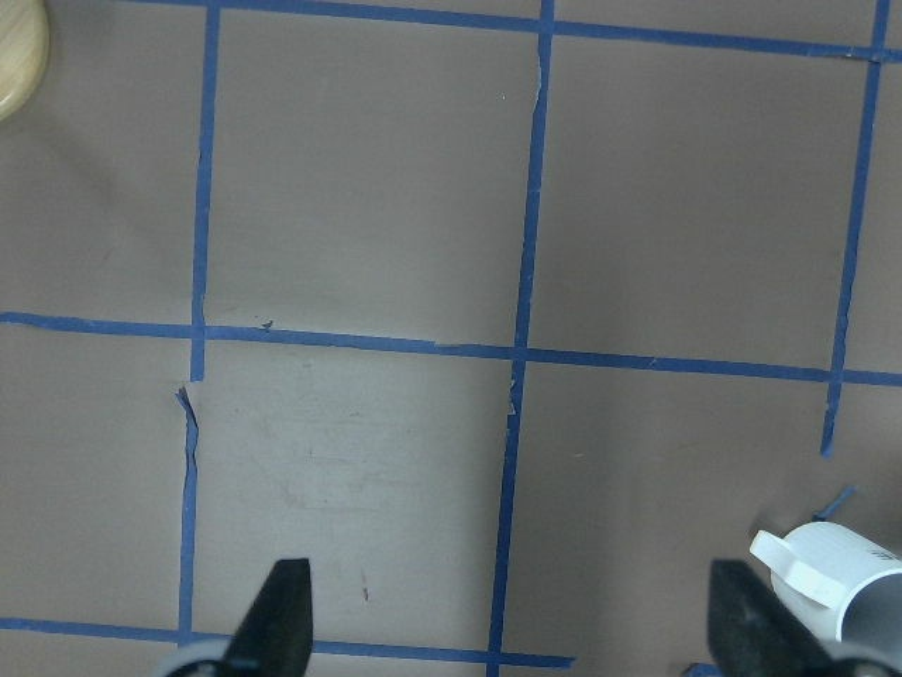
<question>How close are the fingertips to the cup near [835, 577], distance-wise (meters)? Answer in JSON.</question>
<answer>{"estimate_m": 0.369}</answer>
